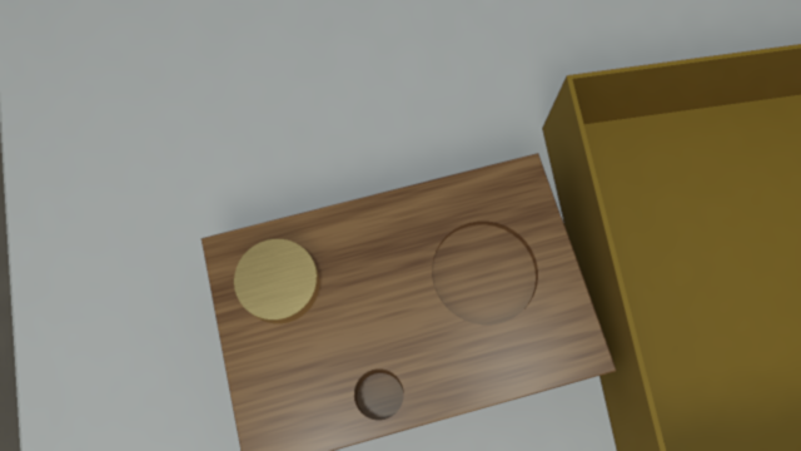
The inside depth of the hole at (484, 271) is 5 millimetres.
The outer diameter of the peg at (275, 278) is 32 millimetres.
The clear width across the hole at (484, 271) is 43 millimetres.
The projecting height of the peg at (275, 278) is 11 millimetres.
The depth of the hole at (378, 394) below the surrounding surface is 22 millimetres.
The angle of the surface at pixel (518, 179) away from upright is 90 degrees.
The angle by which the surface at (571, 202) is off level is 90 degrees.
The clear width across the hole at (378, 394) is 19 millimetres.
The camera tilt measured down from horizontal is 73 degrees.
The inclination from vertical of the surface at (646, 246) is 90 degrees.
